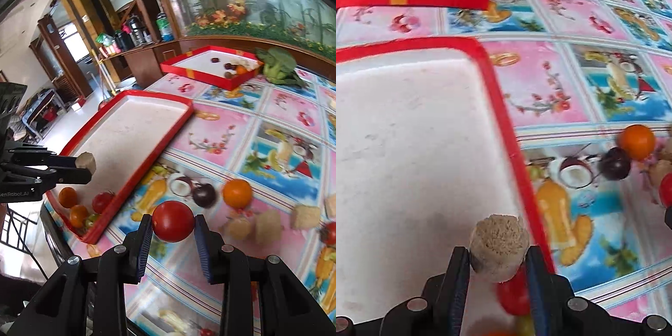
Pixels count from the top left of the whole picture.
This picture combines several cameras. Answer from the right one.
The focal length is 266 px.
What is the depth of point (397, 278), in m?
0.165
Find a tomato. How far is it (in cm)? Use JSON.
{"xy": [513, 292], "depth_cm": 15.4}
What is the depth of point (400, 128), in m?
0.210
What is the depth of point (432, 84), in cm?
23.6
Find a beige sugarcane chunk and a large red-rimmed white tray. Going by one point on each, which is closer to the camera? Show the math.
Beige sugarcane chunk: at (498, 244), depth ≈ 10.9 cm
Large red-rimmed white tray: at (380, 143), depth ≈ 20.1 cm
Depths: 10.9 < 20.1
Answer: beige sugarcane chunk
